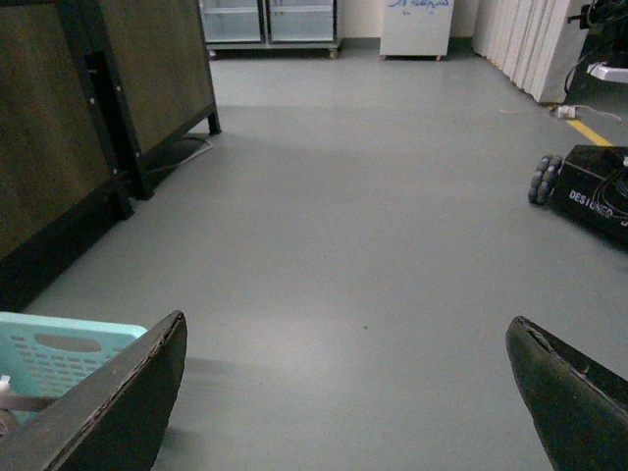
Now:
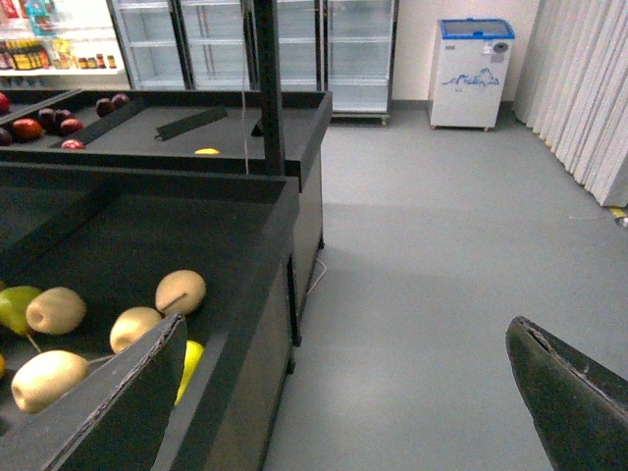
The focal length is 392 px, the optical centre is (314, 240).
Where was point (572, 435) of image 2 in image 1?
on the gripper
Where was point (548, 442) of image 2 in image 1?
on the gripper
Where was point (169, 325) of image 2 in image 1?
on the gripper
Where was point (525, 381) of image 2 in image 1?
on the gripper
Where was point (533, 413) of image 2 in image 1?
on the gripper
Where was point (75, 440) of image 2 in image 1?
on the gripper
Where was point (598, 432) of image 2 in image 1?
on the gripper
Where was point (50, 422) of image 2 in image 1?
on the gripper
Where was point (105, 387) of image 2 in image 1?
on the gripper
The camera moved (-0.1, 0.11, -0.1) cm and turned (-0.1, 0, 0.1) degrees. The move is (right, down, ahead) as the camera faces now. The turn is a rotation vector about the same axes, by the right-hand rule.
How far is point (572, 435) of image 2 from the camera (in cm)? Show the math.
Match in image 1: it moves with the camera, so can't triangulate
Estimated depth ≈ 7.8 cm
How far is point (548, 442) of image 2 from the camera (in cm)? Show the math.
Match in image 1: it moves with the camera, so can't triangulate
Estimated depth ≈ 8.6 cm
